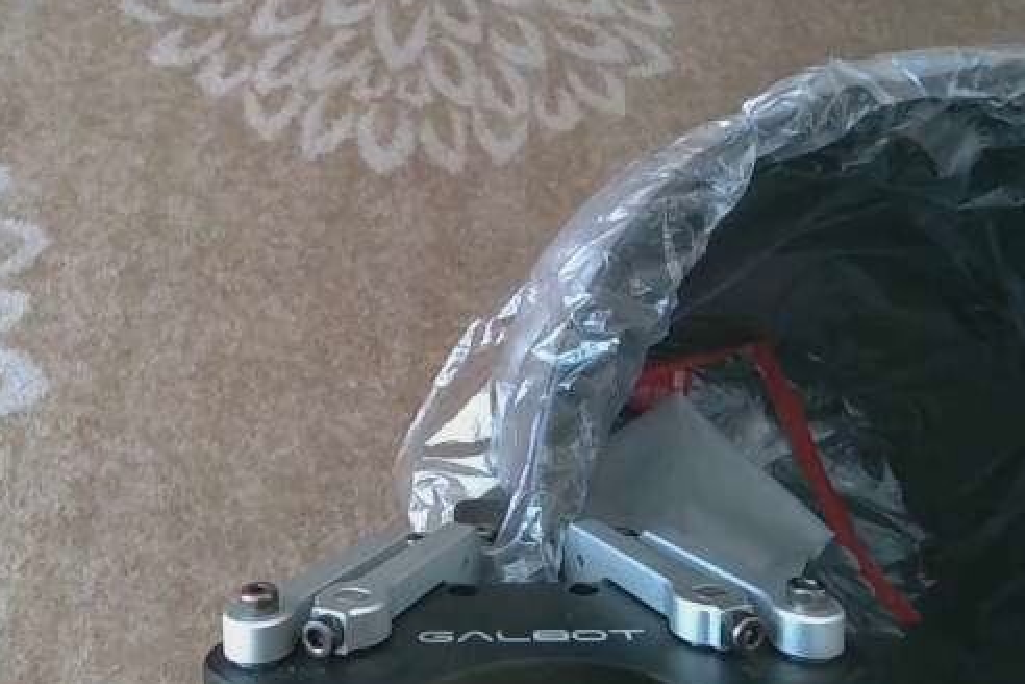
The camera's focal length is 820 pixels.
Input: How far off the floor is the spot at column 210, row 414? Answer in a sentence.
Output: Measured up from the floor, the spot at column 210, row 414 is at 0.0 centimetres.
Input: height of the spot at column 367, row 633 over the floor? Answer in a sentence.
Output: Relative to the floor, the height of the spot at column 367, row 633 is 33.9 centimetres.
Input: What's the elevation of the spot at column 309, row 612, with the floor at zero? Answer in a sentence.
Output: Relative to the floor, the height of the spot at column 309, row 612 is 33.5 centimetres.
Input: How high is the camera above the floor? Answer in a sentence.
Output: The camera is 48.9 centimetres above the floor.
